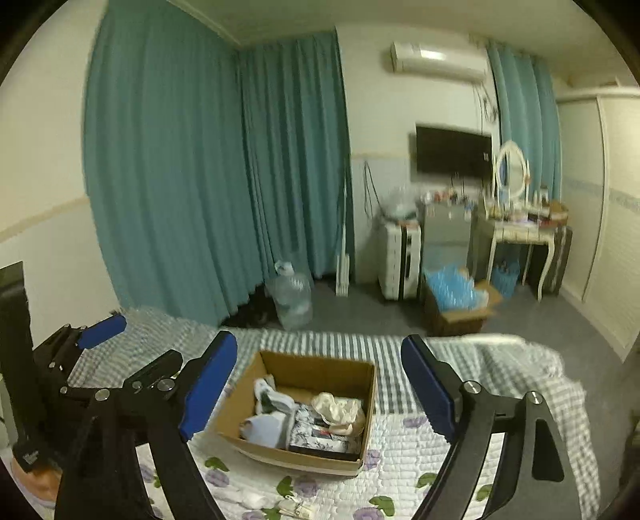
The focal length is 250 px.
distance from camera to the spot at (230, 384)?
approx. 47 centimetres
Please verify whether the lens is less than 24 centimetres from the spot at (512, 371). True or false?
false
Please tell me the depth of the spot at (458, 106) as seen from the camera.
approx. 154 centimetres
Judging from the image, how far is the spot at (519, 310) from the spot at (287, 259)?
approx. 220 centimetres
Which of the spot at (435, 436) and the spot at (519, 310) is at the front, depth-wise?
the spot at (435, 436)
